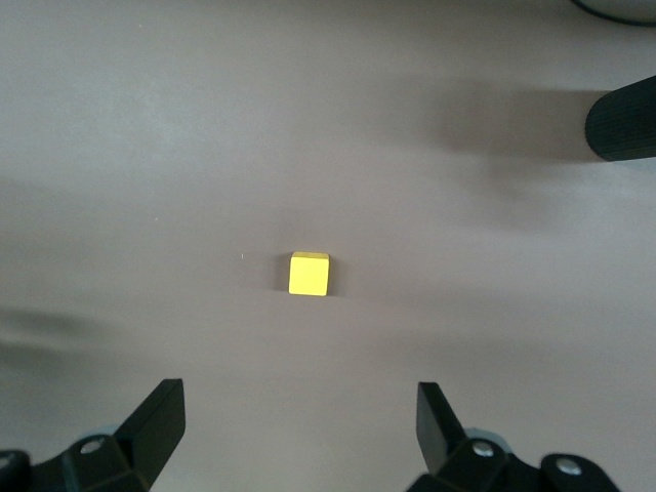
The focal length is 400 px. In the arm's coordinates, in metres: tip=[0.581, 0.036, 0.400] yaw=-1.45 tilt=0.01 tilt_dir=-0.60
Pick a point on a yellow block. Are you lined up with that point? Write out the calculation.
Yellow block: pixel (309, 267)
Where the gripper would land: (318, 263)
Error right in the picture ≈ -0.012 m
Error up in the picture ≈ -0.005 m
Picture right, in the arm's axes = (cos(yaw), sin(yaw)) = (cos(-1.45), sin(-1.45)) = (0.121, -0.993)
Picture up, in the arm's axes = (-sin(yaw), cos(yaw)) = (0.993, 0.121)
Move = error right · picture right + error up · picture up = -0.012 · (0.121, -0.993) + (-0.005) · (0.993, 0.121) = (-0.006, 0.011) m
Target = tip + move = (0.581, 0.036) + (-0.006, 0.011) = (0.575, 0.047) m
Distance to move = √((-0.006)² + 0.011²) = 0.013 m
Lined up (within 0.02 m)? 0.013 < 0.02, so yes
